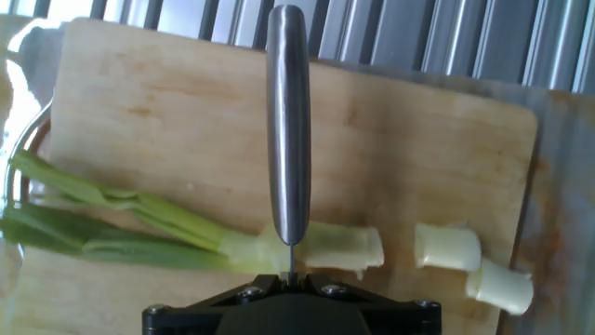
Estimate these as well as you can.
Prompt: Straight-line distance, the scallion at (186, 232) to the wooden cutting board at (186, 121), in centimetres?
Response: Roughly 7.6 centimetres

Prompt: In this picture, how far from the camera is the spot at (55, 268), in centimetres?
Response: Roughly 29.0 centimetres

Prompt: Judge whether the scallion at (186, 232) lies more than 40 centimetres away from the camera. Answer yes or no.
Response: No

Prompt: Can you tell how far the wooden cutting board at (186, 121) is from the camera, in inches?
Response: Roughly 11.5 inches

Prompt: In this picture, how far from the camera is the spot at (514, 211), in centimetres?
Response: Roughly 30.2 centimetres

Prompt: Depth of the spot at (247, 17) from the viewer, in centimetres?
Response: Roughly 31.2 centimetres

